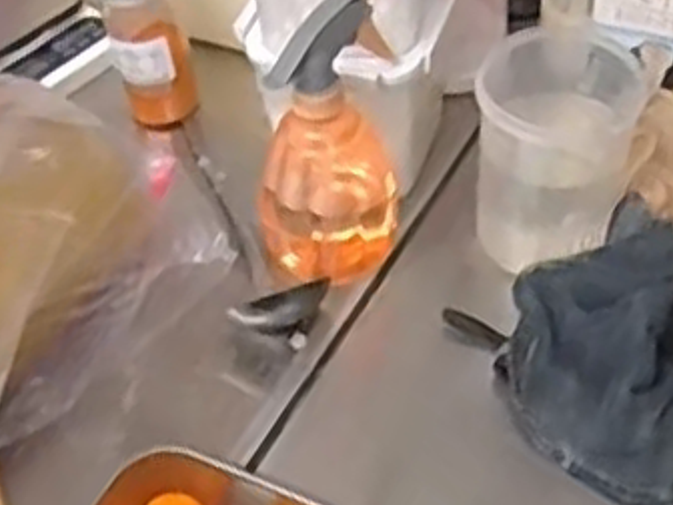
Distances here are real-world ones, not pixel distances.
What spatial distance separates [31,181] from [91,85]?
20.8 cm

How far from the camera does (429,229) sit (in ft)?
2.666

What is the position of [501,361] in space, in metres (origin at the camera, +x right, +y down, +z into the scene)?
(0.097, 0.064, 0.715)

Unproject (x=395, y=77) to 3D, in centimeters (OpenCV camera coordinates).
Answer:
(3.5, -10.5, 72.4)

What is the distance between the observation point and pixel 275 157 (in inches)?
28.55

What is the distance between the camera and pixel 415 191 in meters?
0.824

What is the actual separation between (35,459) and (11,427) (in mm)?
23

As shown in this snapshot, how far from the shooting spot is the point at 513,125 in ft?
2.345

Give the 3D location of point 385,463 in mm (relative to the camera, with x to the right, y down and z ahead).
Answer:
(28, 121, 702)

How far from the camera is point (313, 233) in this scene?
77.1 centimetres

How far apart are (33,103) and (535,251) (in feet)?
1.086

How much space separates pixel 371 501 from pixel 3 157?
0.994 ft

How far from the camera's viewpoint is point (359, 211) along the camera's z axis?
75.5 centimetres

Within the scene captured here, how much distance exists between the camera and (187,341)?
757mm

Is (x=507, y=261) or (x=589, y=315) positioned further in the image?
(x=507, y=261)

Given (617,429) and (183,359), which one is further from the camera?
(183,359)

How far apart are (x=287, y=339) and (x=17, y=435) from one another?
16.7cm

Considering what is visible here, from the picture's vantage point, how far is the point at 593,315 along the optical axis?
27.00 inches

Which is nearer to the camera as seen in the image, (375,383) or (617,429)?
(617,429)

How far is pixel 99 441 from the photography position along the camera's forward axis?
715mm

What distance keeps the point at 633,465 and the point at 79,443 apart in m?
0.316
